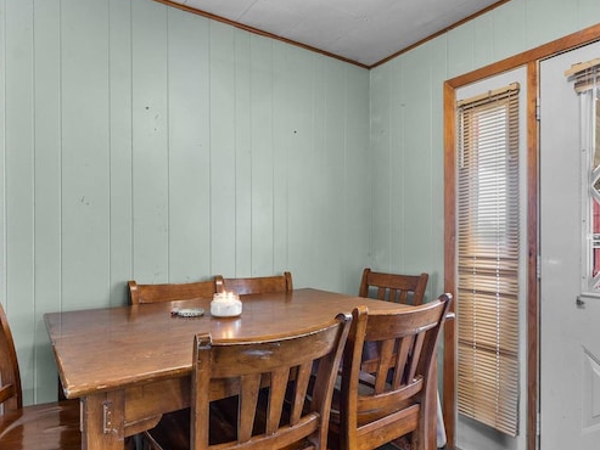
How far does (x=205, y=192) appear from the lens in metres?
2.43

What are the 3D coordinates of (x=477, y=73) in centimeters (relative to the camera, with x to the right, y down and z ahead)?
(104, -89, 250)

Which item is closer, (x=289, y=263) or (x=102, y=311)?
(x=102, y=311)

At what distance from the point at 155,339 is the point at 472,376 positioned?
6.30 ft

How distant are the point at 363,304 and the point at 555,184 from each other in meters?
1.14

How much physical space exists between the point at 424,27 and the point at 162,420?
2622mm

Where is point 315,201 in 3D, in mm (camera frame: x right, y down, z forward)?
(108, -166, 2942)

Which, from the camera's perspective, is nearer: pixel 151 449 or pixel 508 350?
pixel 151 449

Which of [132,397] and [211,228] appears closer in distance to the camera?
[132,397]

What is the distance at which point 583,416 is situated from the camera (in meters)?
2.01

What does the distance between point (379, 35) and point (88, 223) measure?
7.02ft

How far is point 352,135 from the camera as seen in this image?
10.3ft

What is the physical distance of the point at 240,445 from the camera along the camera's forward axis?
109cm

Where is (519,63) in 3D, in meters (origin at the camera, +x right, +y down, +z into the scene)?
(1.17, -0.86, 2.30)

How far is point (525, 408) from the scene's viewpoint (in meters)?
2.22

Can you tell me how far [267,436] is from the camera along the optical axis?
1.15 m

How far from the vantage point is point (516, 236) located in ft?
7.52

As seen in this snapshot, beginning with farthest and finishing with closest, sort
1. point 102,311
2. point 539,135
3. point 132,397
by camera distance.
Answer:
point 539,135 > point 102,311 > point 132,397

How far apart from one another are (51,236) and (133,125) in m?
0.71

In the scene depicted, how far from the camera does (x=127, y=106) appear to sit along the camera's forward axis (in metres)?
2.17

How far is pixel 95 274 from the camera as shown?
80.8 inches

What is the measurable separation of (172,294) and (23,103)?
1.16 m

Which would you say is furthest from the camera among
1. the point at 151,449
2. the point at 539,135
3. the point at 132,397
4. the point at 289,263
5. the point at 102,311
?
the point at 289,263
